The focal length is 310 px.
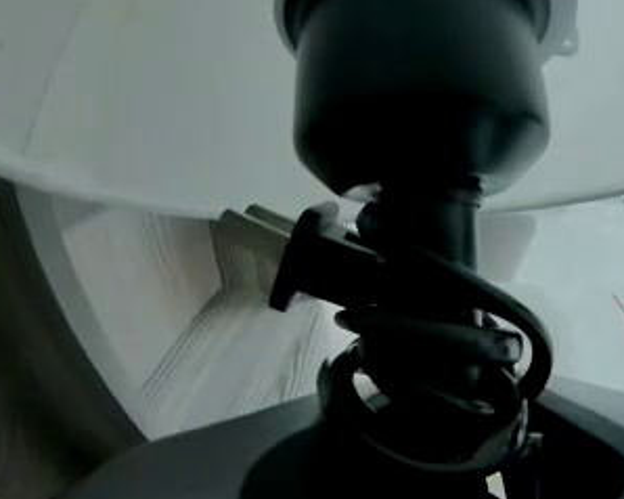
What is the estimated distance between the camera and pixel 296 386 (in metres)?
0.326

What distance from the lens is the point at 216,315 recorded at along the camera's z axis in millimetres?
417

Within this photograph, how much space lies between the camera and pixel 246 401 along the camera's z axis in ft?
1.025

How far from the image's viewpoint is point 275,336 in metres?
0.387

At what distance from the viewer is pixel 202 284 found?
422mm

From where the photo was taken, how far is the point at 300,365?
34.9 cm

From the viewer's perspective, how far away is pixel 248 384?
0.330m

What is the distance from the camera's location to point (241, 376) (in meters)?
0.340
